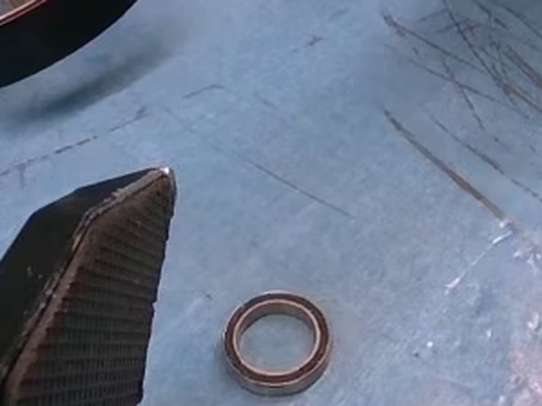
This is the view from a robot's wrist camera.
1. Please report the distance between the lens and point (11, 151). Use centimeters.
About 18.0 centimeters
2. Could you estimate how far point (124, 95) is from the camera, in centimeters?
About 19.4 centimeters
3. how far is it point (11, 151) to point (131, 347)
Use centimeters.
About 10.4 centimeters
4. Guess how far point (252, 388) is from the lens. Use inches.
About 5.2 inches
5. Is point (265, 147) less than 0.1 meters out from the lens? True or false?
False
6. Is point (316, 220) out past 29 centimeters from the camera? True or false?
False
